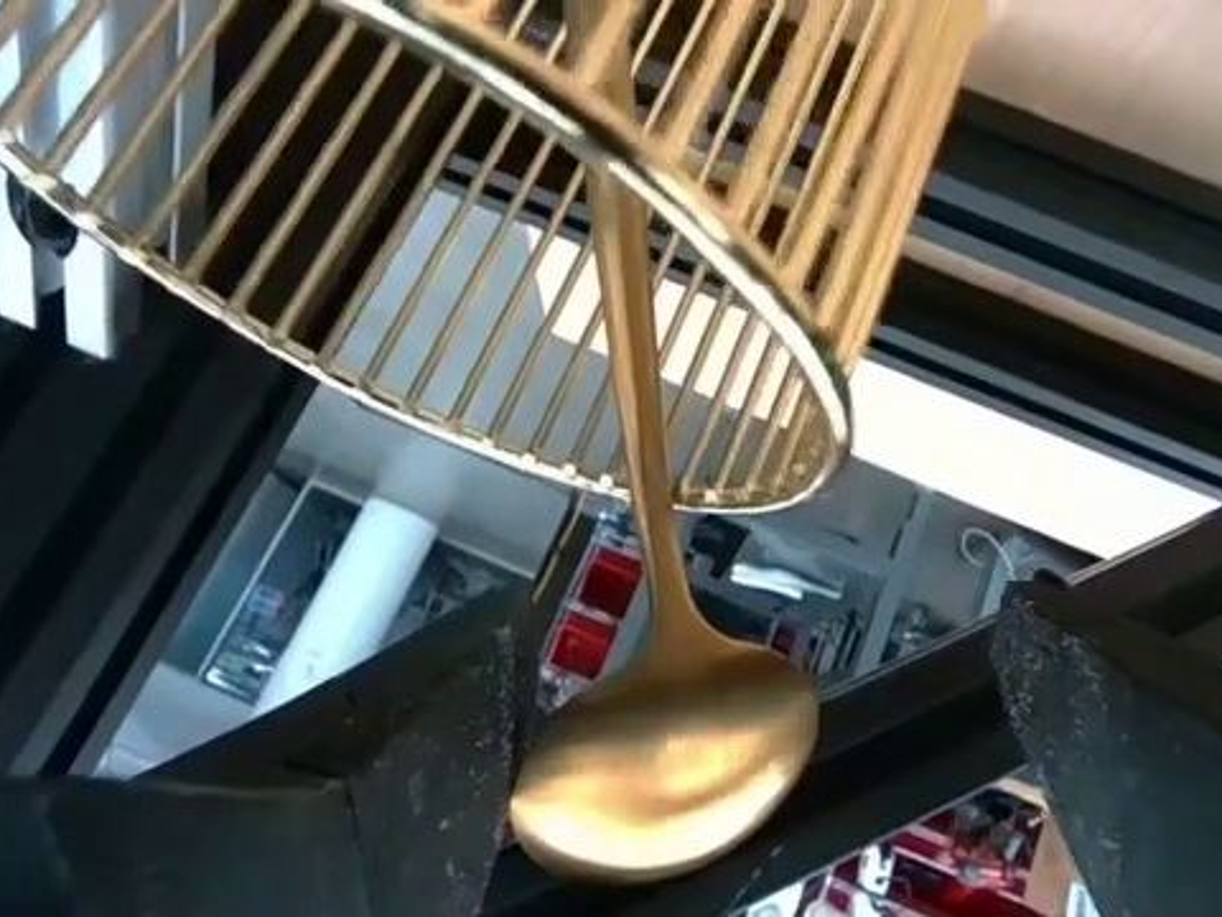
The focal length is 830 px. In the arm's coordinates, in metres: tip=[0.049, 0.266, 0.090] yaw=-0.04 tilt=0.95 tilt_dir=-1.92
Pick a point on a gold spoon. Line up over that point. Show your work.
Gold spoon: pixel (665, 762)
Where the gripper would land: (780, 605)
Gap right in the image: about -0.006 m
Gap up in the image: about 0.003 m
Image right, in the arm's axes = (cos(yaw), sin(yaw)) = (cos(-0.04), sin(-0.04)) = (0.999, -0.040)
Image up, in the arm's axes = (-sin(yaw), cos(yaw)) = (0.040, 0.999)
Move = gap right * image right + gap up * image up = -0.006 * (0.999, -0.040) + 0.003 * (0.040, 0.999) = (-0.006, 0.003) m
Goal = tip + move = (0.049, 0.266) + (-0.006, 0.003) = (0.043, 0.269) m
Length of the move = sqrt((-0.006)^2 + 0.003^2) = 0.007 m
Lined up already (within 0.02 m)? 0.007 < 0.02, so yes
